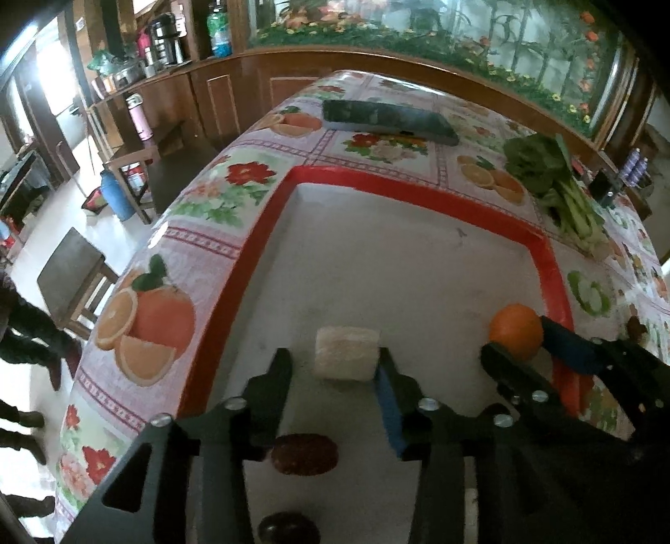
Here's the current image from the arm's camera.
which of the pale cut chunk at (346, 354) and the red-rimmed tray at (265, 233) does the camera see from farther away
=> red-rimmed tray
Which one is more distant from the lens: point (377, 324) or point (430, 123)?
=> point (430, 123)
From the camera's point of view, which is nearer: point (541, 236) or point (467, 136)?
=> point (541, 236)
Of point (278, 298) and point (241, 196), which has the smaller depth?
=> point (278, 298)
